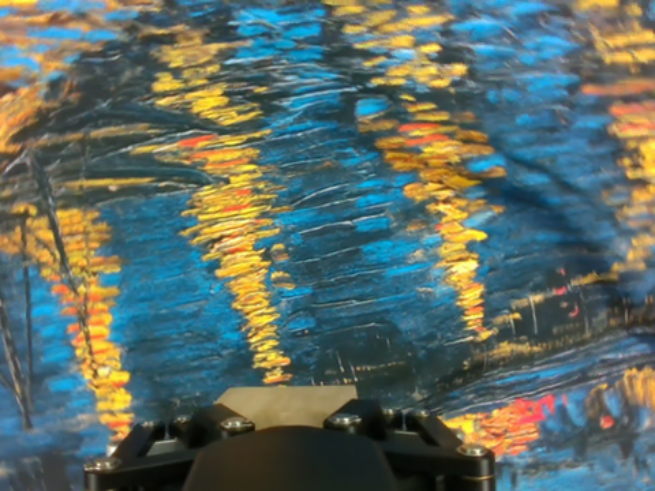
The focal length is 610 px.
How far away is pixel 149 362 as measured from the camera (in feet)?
1.360

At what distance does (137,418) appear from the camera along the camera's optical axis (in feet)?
1.366

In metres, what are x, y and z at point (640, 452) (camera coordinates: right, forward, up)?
(0.212, 0.429, -0.140)

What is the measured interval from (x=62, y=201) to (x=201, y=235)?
0.315 feet

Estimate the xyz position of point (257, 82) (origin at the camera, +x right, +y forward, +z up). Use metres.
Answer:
(-0.046, 0.402, 0.106)

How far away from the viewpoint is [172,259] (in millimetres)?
411

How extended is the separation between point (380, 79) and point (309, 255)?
0.408ft

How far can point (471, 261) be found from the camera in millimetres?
417

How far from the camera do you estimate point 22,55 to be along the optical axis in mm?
399

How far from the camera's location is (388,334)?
0.418m

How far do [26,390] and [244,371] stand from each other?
0.494 ft

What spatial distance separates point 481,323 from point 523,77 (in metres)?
0.163

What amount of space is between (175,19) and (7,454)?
317 millimetres

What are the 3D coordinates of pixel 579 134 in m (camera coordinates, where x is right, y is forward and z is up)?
(0.163, 0.413, 0.072)

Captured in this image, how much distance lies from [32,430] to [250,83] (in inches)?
10.99

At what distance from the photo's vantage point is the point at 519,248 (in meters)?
0.418

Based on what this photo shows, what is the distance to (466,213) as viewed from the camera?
16.35 inches

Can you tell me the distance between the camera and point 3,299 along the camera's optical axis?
16.05 inches
